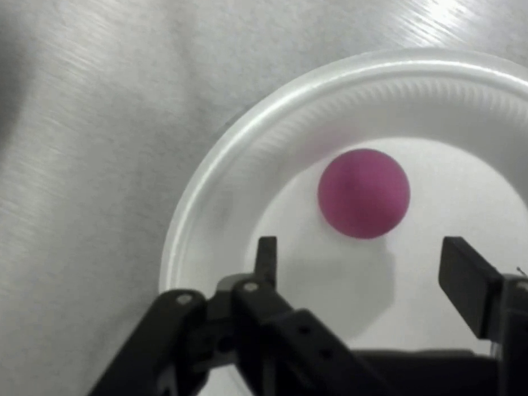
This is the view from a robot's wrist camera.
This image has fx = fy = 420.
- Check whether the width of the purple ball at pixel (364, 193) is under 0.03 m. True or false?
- False
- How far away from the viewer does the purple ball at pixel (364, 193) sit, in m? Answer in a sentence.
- In this image, the depth of the purple ball at pixel (364, 193) is roughly 0.191 m.
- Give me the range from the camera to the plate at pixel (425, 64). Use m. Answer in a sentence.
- Relative to the camera, the plate at pixel (425, 64) sits at a depth of 0.169 m.
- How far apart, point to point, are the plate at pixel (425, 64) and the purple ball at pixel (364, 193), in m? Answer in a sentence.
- A straight line from the plate at pixel (425, 64) to the purple ball at pixel (364, 193) would be 0.060 m long.
